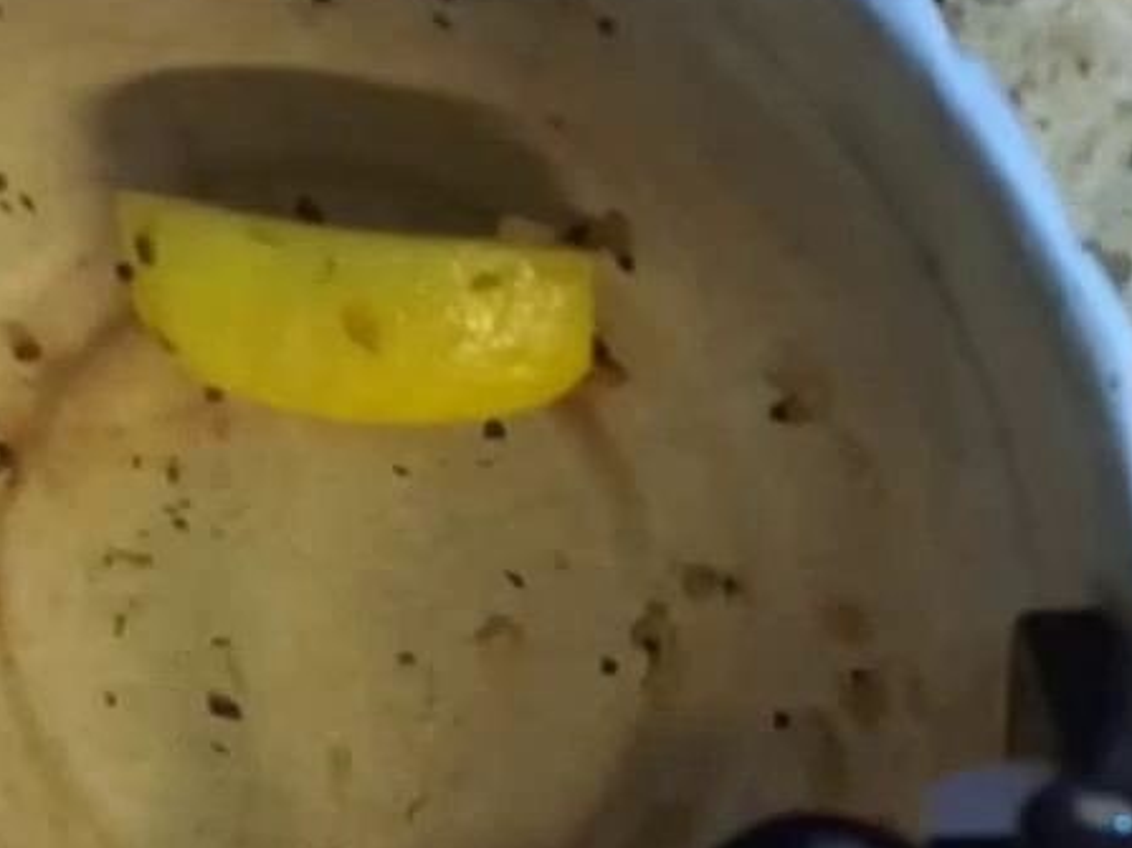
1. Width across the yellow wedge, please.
2.2 centimeters.
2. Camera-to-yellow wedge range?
20.0 centimeters.
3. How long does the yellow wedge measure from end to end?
5.2 centimeters.
